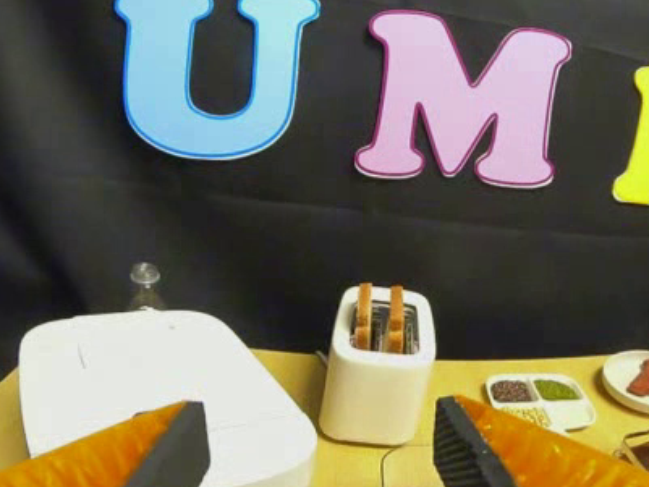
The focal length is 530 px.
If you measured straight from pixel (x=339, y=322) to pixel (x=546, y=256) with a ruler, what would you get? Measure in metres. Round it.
roughly 0.45 m
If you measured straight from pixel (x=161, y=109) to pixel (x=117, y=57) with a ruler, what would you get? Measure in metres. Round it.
roughly 0.13 m
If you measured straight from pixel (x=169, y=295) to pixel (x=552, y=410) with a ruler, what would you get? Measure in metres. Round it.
roughly 0.66 m
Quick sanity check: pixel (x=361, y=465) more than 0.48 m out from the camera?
yes
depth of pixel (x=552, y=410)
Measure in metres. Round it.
roughly 0.70 m
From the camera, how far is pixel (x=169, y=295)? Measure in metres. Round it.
roughly 0.86 m
